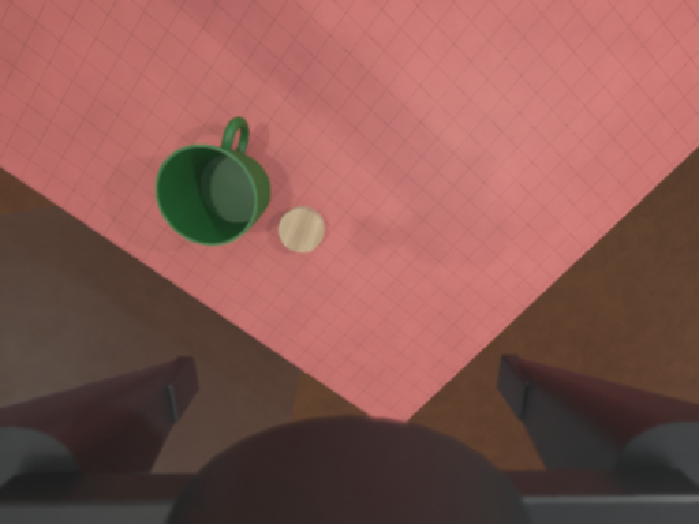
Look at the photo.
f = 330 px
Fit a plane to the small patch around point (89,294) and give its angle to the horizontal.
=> 90°
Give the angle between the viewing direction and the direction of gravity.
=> 17°
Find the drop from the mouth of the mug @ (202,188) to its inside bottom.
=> 3.3 inches
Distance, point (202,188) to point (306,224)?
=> 5.0 inches
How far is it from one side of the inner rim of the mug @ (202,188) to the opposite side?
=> 3.4 inches
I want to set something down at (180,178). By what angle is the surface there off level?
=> 87°
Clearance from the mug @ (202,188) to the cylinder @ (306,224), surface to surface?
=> 0.8 inches
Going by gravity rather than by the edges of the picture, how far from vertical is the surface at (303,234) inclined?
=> 90°
